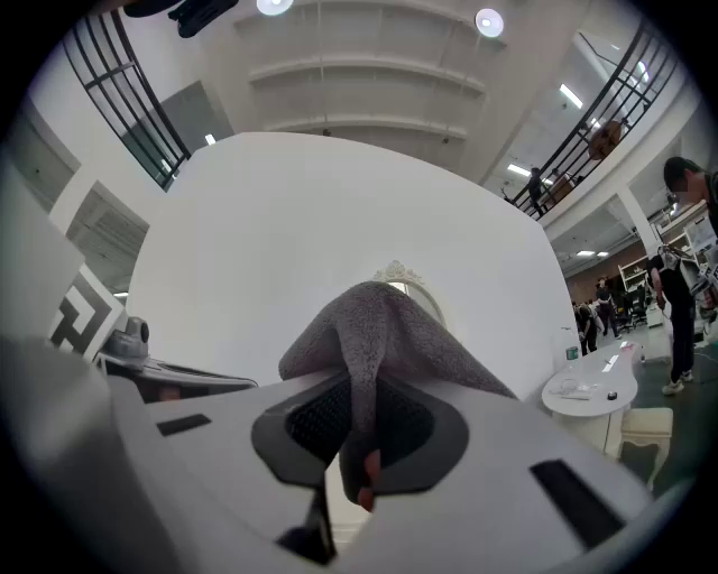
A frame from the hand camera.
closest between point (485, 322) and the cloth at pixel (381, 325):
cloth at pixel (381, 325)
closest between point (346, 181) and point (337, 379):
point (337, 379)
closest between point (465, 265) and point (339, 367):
point (339, 367)
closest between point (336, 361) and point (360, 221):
point (336, 361)
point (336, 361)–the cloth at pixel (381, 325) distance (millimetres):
37
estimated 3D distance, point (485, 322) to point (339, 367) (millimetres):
973
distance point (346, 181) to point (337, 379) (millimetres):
1260
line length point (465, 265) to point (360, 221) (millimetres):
658
